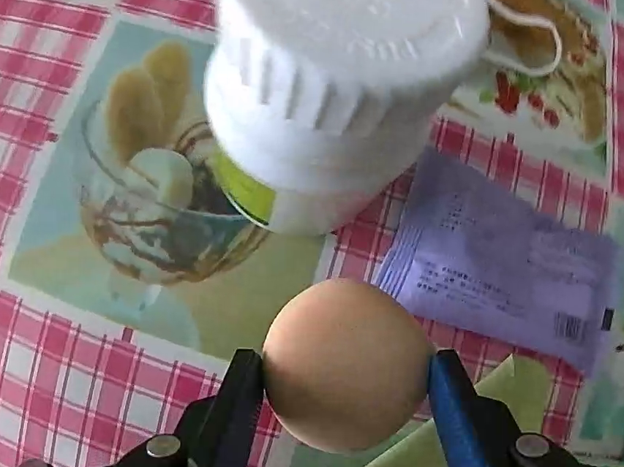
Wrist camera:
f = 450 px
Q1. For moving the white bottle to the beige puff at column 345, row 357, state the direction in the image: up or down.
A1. down

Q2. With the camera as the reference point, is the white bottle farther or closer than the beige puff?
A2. closer

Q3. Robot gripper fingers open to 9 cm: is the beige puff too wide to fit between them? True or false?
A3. false

